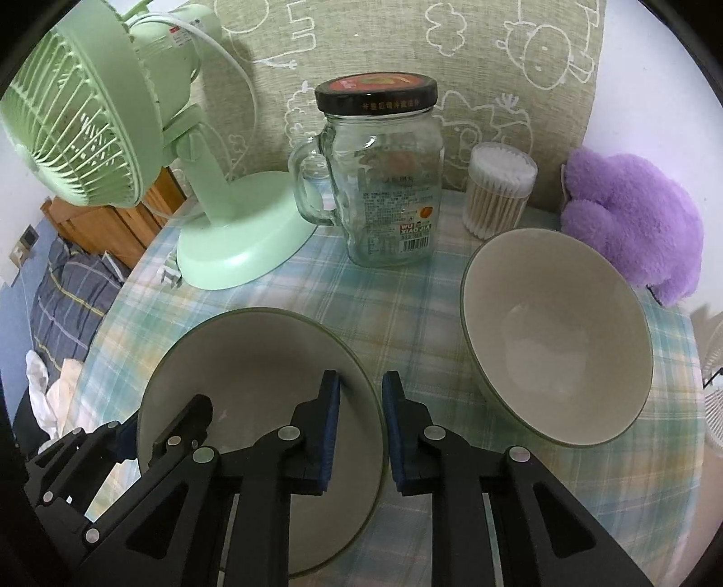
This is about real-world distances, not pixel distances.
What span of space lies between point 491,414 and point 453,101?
0.855 feet

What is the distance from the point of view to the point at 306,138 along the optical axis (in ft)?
0.880

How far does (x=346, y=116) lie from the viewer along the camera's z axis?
121mm

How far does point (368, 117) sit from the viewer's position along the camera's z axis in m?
0.118

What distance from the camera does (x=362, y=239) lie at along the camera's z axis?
0.193 meters

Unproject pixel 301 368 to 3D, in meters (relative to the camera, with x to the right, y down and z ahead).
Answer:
(-0.030, 0.030, 0.137)

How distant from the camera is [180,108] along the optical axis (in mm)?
143

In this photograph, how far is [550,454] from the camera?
0.426 ft

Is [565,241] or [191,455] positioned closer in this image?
[191,455]

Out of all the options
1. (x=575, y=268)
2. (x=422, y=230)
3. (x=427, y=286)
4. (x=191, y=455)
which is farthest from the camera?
(x=427, y=286)

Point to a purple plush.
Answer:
(633, 225)

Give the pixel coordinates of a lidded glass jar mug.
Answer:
[384,189]

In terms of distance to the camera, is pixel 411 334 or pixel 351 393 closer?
pixel 351 393

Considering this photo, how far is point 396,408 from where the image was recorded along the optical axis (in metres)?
0.092

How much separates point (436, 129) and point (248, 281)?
190mm

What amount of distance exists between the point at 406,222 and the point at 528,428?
0.464 ft

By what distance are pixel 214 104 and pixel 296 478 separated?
14.65 inches

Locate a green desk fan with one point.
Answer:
[235,243]

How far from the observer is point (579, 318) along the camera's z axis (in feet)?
0.451

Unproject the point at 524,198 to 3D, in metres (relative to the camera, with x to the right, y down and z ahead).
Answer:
(0.131, -0.087, 0.180)
